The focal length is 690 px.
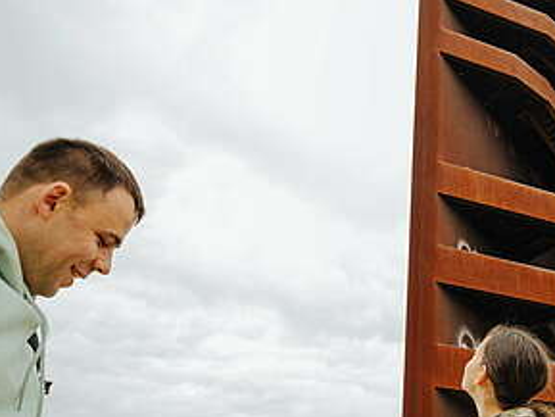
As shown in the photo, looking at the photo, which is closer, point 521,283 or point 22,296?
point 22,296

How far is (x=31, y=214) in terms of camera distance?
2.11m

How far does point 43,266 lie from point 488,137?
11725 mm

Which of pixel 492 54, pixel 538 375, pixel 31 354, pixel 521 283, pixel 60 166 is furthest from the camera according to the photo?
pixel 492 54

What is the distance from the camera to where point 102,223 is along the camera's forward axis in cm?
221

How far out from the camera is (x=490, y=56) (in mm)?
12383

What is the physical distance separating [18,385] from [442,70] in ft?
37.6

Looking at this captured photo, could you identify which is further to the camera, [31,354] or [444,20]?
[444,20]

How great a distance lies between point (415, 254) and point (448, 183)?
1.34 m

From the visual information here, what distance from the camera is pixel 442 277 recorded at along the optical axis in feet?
33.4

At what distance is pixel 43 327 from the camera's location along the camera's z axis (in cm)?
195

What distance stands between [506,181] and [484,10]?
390 centimetres

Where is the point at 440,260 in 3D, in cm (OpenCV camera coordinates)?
(251, 79, 1028)

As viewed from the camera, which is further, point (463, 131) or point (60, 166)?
point (463, 131)

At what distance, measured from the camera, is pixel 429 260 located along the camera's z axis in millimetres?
10349

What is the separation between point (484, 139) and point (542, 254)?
3.00 m

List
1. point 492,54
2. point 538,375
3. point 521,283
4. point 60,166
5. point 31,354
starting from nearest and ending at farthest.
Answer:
point 31,354 → point 60,166 → point 538,375 → point 521,283 → point 492,54

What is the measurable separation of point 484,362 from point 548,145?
11585mm

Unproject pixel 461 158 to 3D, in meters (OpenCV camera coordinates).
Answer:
(3.28, -0.90, 11.94)

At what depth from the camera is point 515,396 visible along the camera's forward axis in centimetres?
286

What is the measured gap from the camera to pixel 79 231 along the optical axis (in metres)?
2.15

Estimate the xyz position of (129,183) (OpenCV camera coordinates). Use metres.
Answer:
(-0.46, -0.08, 2.33)

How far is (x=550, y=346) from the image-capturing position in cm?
1243
